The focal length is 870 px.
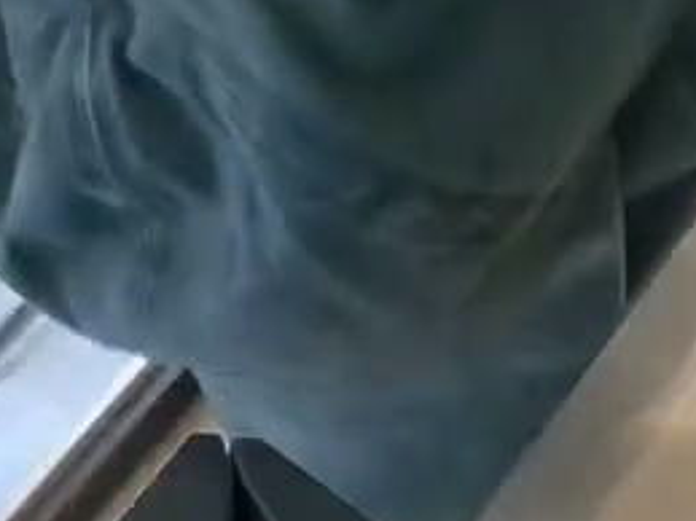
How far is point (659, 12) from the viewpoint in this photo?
0.173 metres

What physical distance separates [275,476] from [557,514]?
210 mm

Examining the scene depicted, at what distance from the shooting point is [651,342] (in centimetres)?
31.2

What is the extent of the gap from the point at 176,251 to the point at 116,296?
0.018 metres

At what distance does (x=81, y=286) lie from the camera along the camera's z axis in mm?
185

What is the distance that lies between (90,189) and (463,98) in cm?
7.6

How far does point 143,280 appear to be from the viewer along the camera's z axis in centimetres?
18.1

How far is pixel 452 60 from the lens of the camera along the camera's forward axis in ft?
0.541

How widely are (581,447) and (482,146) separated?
0.156 meters

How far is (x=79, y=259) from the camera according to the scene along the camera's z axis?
0.183 metres

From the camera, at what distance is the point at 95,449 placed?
0.341m

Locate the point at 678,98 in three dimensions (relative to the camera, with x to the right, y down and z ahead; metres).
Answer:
(0.064, -0.032, 0.194)

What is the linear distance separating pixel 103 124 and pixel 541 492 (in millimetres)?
187

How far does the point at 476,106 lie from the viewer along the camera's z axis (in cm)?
16.8

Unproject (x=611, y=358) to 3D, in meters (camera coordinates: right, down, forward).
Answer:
(0.085, 0.033, 0.311)

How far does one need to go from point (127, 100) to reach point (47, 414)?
5.304 feet

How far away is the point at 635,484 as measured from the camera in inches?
11.05

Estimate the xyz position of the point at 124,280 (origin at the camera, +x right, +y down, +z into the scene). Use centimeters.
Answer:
(-4.8, 0.4, 18.3)
